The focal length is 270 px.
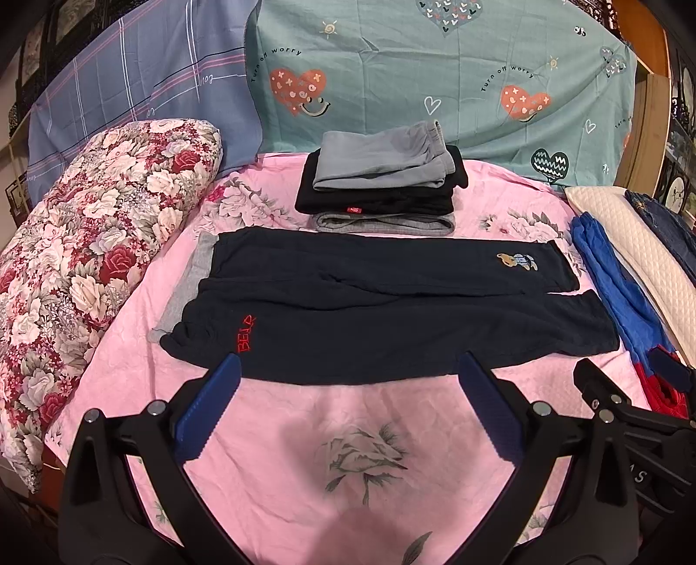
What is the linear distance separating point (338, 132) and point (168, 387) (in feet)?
1.64

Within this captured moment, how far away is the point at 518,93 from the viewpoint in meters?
0.47

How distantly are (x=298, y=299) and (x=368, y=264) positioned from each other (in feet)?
0.35

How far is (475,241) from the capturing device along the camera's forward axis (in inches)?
17.17

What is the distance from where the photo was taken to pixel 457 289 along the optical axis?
34.6 cm

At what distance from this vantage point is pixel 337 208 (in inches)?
16.15

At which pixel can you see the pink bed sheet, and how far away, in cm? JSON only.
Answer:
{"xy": [356, 456], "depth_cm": 20.3}

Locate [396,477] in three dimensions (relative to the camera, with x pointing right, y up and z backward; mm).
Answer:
(42, -176, -184)

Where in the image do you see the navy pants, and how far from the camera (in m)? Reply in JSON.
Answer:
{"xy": [383, 313], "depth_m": 0.316}

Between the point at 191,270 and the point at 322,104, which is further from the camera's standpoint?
the point at 322,104

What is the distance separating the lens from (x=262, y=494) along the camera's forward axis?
0.17 metres

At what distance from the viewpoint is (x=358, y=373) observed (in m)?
0.27

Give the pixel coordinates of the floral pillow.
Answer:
(87, 260)

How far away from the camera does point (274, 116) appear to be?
623 mm

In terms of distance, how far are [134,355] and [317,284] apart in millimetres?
286

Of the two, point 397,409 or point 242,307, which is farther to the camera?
point 242,307

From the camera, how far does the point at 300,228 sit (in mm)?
460

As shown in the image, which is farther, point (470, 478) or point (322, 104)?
point (322, 104)

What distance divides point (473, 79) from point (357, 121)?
1.078 feet

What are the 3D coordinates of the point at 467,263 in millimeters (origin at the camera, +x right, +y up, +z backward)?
(187, 21, -391)
